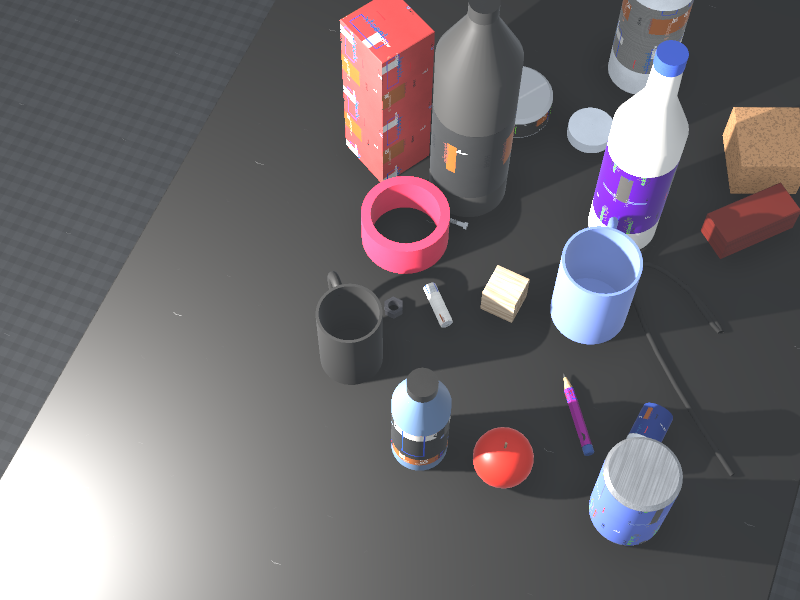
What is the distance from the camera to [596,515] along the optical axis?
4.206 feet

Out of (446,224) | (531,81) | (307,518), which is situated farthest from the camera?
(531,81)

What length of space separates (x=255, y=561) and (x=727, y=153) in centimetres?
70.8

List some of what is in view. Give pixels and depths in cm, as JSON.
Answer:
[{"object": "battery", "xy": [438, 305], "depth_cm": 140.8}]

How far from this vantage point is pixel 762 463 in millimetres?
1340

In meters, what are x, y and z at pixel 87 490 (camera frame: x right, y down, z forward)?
(-0.316, 0.192, 1.322)

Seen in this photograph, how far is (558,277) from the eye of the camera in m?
1.354

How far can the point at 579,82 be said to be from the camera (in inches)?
61.76

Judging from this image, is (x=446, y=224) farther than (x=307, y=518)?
Yes

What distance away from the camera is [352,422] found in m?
1.359

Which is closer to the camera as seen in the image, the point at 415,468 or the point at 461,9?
the point at 415,468

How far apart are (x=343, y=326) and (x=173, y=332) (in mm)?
184

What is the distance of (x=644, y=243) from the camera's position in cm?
145.2

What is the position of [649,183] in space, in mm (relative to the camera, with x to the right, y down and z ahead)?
(254, -119, 1334)

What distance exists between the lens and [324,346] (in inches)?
52.14

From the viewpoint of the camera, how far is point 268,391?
1.375 metres

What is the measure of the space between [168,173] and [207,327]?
0.956m

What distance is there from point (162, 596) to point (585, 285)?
1.816 ft
